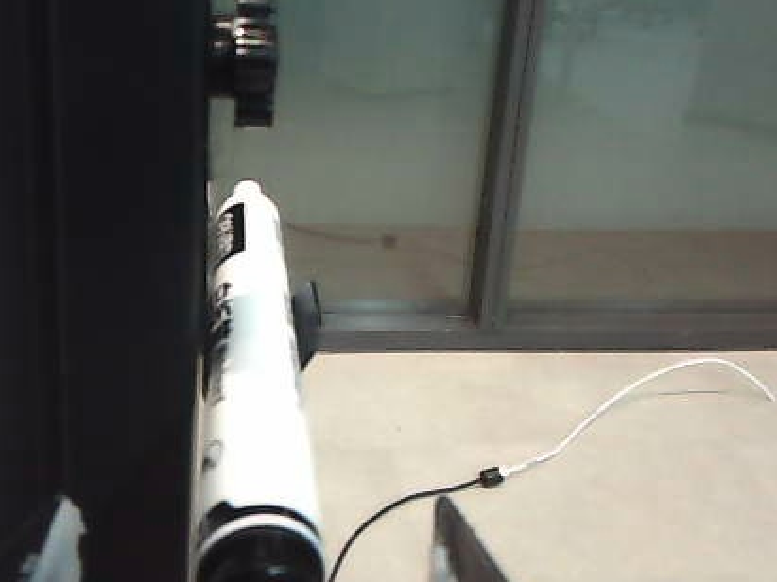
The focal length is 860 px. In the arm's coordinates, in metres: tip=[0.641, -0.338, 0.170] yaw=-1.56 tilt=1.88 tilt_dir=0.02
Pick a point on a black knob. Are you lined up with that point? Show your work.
Black knob: at (242, 40)
Going straight down, the gripper lands at: (254, 541)
Gap right in the picture ≈ -0.009 m
Gap up in the picture ≈ 0.045 m
Picture right, in the arm's axes = (cos(yaw), sin(yaw)) = (cos(-1.56), sin(-1.56)) = (0.011, -1.000)
Picture up, in the arm's axes = (-sin(yaw), cos(yaw)) = (1.000, 0.011)
Move = gap right × picture right + gap up × picture up = -0.009 × (0.011, -1.000) + 0.045 × (1.000, 0.011) = (0.045, 0.009) m
Goal = tip + move = (0.641, -0.338) + (0.045, 0.009) = (0.686, -0.329) m
Distance to move = √(0.045² + 0.009²) = 0.046 m
Lined up (within 0.02 m)? 0.046 ≥ 0.02, so no
